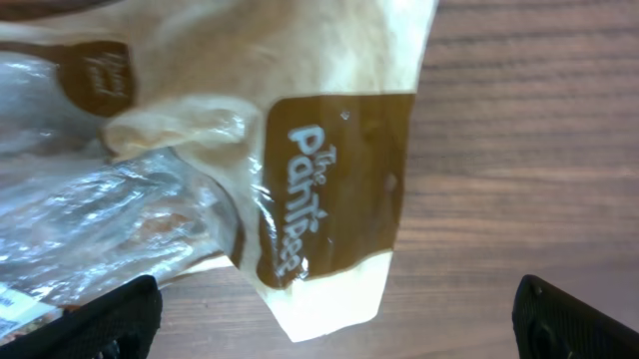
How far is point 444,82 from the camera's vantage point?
0.123m

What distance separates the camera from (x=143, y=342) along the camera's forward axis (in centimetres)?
8.7

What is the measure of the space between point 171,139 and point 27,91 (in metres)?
0.040

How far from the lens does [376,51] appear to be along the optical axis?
0.318 ft

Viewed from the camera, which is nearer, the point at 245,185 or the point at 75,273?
the point at 245,185

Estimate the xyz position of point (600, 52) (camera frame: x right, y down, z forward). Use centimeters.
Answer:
(10.8, -5.0, 12.4)

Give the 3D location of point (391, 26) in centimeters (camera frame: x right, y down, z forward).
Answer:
(2.2, -4.8, 10.1)

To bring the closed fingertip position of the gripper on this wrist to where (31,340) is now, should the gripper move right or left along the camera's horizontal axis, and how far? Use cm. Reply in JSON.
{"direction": "left", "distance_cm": 5.3}

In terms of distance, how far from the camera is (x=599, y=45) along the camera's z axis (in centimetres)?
12.2

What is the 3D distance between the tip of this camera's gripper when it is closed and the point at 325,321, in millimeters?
54

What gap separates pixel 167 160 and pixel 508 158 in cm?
14.2

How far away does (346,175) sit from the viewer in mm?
102

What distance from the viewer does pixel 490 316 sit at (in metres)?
0.232

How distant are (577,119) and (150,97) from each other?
0.168m

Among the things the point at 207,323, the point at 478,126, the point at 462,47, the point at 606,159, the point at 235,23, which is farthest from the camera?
the point at 207,323

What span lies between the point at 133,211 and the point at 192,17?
6.9 cm

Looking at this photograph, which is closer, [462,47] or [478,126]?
[462,47]

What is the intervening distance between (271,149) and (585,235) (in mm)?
205

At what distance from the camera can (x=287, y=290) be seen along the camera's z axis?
120 mm

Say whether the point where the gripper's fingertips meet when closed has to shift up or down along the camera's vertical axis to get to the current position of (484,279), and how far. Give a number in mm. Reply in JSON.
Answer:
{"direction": "down", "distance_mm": 29}

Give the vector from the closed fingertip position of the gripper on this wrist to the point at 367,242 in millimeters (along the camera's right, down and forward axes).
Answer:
(19, -10, 27)

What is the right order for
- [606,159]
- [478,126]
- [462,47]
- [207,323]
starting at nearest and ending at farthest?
[462,47] < [478,126] < [606,159] < [207,323]

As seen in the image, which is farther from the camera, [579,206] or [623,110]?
[579,206]

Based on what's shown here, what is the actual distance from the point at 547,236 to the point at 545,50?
0.116 metres

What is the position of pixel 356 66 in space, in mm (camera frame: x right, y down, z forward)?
(10, -33, 93)

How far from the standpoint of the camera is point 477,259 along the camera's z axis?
0.190 metres

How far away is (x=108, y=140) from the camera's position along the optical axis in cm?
8.8
